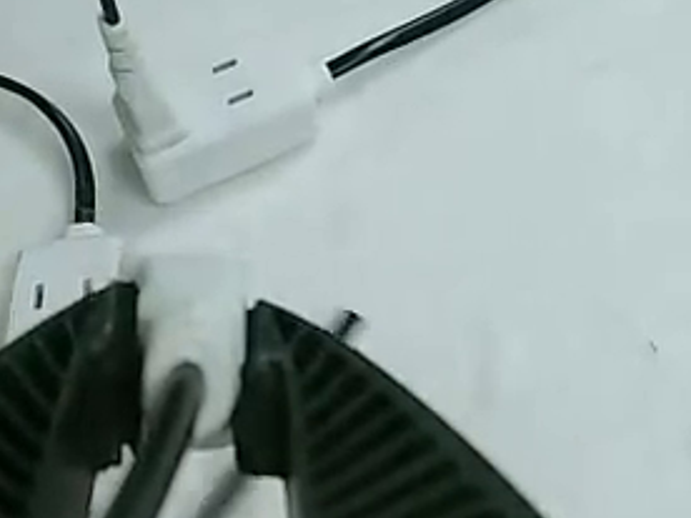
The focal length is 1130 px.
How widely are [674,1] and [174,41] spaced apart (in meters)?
0.14

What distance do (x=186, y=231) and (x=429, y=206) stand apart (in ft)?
0.20

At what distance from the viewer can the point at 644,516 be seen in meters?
0.25

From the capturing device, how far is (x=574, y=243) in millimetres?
279

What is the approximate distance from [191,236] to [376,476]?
195 mm

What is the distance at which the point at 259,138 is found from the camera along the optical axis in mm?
295

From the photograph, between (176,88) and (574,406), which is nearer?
(574,406)

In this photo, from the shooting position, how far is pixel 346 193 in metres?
0.29

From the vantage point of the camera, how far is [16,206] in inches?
11.86

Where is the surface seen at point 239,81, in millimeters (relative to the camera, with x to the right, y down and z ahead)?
(-28, -48, 302)

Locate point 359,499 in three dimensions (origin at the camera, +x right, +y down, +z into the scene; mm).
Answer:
(1, 20, 101)

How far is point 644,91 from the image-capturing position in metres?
0.30

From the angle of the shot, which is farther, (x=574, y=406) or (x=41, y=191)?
(x=41, y=191)

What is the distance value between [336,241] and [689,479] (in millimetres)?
94

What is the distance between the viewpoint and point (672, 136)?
0.954ft

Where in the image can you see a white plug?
[184,301]

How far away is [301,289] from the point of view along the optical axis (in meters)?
0.28
